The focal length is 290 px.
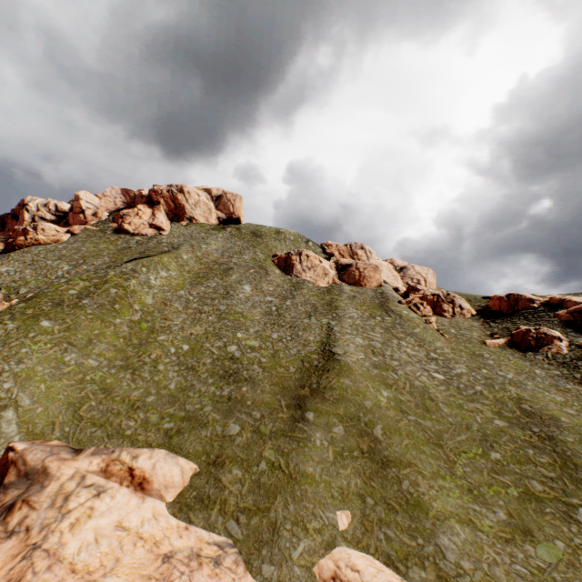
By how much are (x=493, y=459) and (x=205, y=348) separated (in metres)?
30.1

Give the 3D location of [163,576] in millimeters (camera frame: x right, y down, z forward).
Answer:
(-5399, 12047, 12297)

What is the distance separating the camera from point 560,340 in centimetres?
3994

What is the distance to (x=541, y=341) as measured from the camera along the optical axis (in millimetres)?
40719

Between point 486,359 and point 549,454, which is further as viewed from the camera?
point 486,359

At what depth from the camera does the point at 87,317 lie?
34.5 meters

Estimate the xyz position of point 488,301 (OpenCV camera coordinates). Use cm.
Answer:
(4065, 215, 5981)

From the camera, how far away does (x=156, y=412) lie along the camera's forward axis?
25906mm

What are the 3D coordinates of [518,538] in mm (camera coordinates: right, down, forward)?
(13296, 14463, 16984)

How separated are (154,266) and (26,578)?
42630 millimetres

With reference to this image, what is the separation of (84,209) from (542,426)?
9597 centimetres

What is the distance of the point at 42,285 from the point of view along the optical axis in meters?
48.3

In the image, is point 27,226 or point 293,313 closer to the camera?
point 293,313

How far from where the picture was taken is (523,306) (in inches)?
2039

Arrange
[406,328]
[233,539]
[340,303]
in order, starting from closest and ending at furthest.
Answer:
[233,539], [406,328], [340,303]

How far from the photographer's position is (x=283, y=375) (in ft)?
104

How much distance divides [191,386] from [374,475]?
18745mm

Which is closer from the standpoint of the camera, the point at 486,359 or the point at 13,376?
the point at 13,376

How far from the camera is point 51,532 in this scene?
13.7m

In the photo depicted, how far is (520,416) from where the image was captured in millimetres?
27594

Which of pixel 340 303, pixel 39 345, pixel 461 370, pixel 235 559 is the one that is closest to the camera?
pixel 235 559

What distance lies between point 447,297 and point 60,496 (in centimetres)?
5984

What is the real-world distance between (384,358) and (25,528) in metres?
32.6
